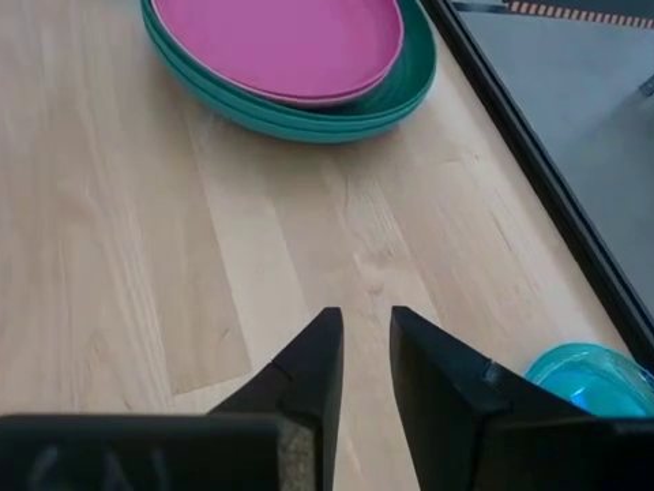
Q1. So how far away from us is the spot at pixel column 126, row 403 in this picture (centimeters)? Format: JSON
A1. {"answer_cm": 24.5}

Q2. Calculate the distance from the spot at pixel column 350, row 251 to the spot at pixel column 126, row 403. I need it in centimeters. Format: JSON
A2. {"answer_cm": 17.9}

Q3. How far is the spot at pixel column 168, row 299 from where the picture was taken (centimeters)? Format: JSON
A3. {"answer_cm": 27.9}

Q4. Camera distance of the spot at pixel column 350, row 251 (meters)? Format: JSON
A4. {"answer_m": 0.334}

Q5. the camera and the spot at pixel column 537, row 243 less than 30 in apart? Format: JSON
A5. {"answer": true}

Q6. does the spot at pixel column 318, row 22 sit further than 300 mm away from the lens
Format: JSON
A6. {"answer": true}

